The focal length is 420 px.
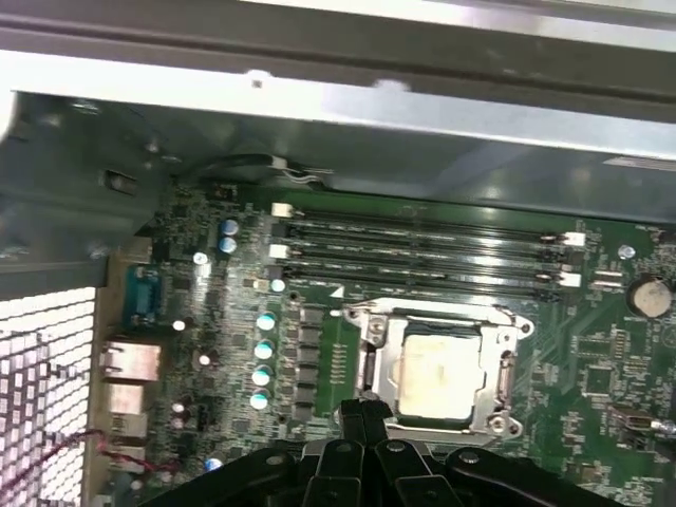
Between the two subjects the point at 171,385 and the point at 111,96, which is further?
the point at 171,385

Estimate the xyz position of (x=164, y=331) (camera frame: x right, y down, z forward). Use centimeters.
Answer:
(-8.7, 3.7, 21.2)

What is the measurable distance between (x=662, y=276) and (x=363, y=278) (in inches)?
6.47

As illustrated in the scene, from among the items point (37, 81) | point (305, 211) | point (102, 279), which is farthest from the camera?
point (305, 211)

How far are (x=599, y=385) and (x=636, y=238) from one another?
0.274 feet

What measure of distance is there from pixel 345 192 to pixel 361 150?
0.212ft

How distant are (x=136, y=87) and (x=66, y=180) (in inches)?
2.27

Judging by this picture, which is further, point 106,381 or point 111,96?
point 106,381

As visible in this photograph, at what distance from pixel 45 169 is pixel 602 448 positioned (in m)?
0.285

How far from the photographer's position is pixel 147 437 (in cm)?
21.2

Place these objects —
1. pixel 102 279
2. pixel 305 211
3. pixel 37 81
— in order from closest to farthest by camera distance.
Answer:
pixel 37 81 → pixel 102 279 → pixel 305 211

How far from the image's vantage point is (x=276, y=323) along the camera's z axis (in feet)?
0.729

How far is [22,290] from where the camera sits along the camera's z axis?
0.137 meters

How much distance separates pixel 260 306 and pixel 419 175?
0.107m

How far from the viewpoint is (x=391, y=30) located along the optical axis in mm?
71

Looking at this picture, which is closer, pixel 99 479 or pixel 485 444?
pixel 99 479

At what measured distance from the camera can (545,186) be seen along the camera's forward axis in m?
0.168

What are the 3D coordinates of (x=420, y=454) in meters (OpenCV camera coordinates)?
(0.023, 0.052, 0.110)

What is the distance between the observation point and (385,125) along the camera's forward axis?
0.073 m

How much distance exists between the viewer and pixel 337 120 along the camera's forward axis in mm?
73

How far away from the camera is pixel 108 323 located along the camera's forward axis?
0.193 meters

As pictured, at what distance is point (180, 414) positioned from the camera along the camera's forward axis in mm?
215

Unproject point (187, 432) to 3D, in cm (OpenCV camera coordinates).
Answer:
(-7.9, 9.3, 22.2)
